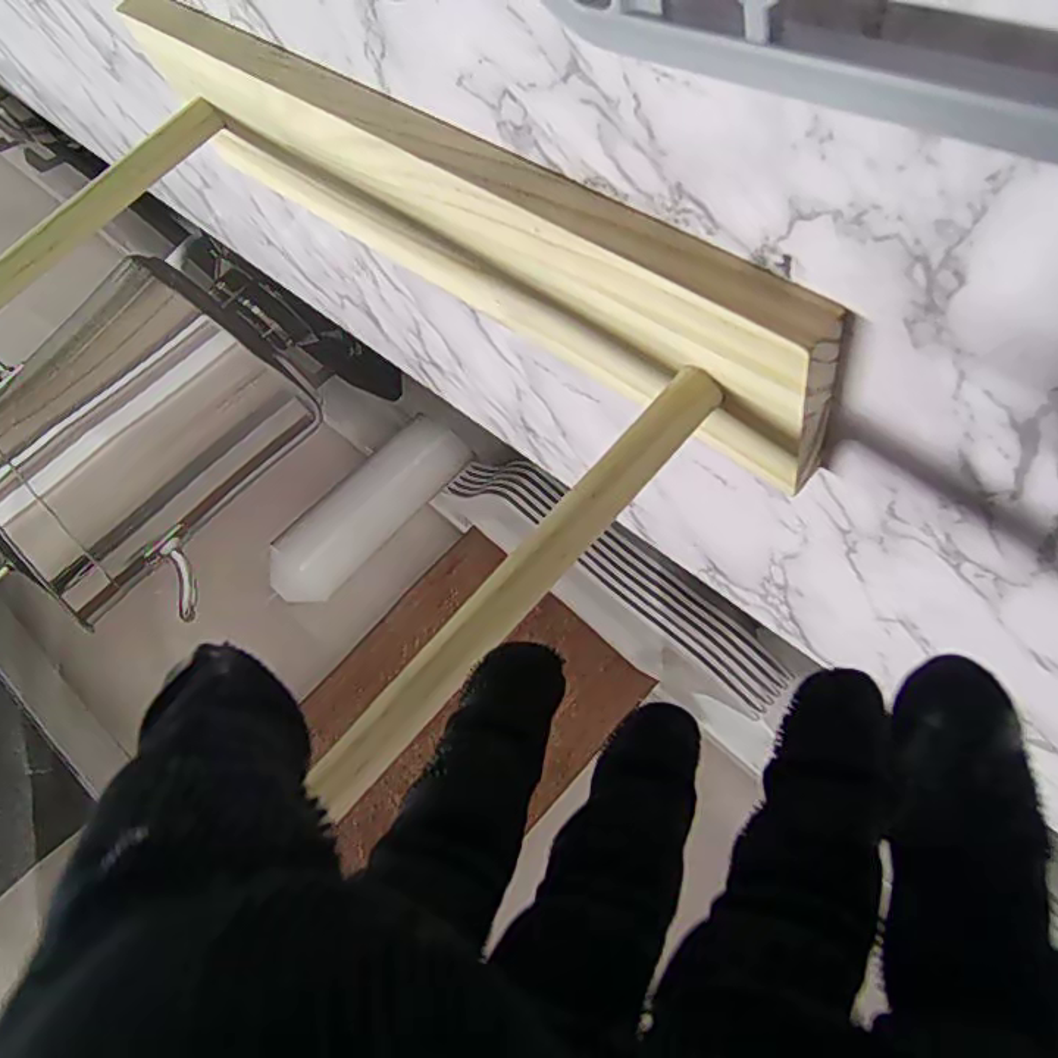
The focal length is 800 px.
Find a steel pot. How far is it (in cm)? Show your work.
Position in the image: (152, 409)
Opposite edges: (16, 569), (200, 288)
Size in the image = √((200 − 16)² + (569 − 288)²) = 336 px
Real size ≈ 27.6 cm
Depth = focal length × real size ÷ size in the image = 800 × 27.6 ÷ 336 = 65.7 cm
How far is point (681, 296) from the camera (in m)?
0.212
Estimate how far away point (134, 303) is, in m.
0.696
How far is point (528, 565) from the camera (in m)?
0.233
